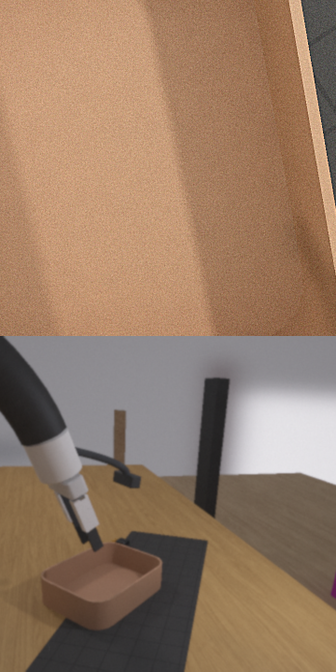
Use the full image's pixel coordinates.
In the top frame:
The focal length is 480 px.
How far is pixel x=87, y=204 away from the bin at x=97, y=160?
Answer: around 2 centimeters
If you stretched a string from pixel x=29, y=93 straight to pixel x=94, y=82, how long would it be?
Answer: around 3 centimeters
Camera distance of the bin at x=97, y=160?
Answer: around 23 centimeters
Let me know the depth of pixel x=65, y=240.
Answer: around 24 centimeters
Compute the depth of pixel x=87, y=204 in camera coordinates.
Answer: around 24 centimeters
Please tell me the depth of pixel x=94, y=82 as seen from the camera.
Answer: around 23 centimeters
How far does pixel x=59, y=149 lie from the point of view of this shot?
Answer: around 23 centimeters
